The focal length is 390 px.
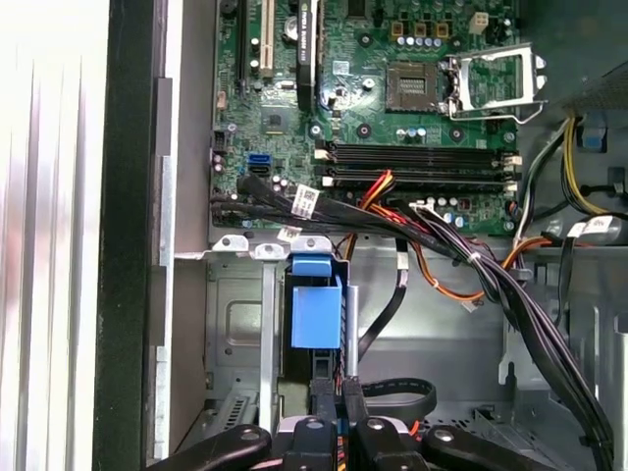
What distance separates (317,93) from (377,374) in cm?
22.9

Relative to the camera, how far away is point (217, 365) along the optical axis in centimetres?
31.6

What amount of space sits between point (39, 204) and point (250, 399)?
23.7 centimetres

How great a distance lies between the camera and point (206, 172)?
295 mm

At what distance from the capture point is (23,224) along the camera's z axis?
321mm

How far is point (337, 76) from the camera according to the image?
31.2 cm

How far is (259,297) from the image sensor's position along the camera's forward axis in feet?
1.049

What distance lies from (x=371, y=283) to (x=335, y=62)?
0.182 m

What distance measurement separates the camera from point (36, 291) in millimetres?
320

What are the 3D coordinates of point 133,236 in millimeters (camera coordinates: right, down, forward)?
(-68, -1, 149)

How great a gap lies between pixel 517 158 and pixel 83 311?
36.7 centimetres

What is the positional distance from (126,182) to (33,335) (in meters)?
0.254

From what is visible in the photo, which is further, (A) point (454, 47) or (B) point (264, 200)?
(A) point (454, 47)

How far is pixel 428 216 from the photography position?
27.7 centimetres

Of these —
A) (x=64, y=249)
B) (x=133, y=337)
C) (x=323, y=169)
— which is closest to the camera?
(x=133, y=337)

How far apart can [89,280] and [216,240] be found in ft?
0.370

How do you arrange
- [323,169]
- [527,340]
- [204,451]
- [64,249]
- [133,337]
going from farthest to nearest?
1. [64,249]
2. [323,169]
3. [527,340]
4. [133,337]
5. [204,451]

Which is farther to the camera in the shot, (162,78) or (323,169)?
(323,169)

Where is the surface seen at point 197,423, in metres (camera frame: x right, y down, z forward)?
(-0.082, 0.131, 0.276)

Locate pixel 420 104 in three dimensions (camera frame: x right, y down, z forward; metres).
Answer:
(0.087, -0.108, 0.312)

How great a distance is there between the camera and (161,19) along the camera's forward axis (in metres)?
0.154

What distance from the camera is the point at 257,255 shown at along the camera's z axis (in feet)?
0.545

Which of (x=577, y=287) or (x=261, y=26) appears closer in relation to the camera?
(x=577, y=287)
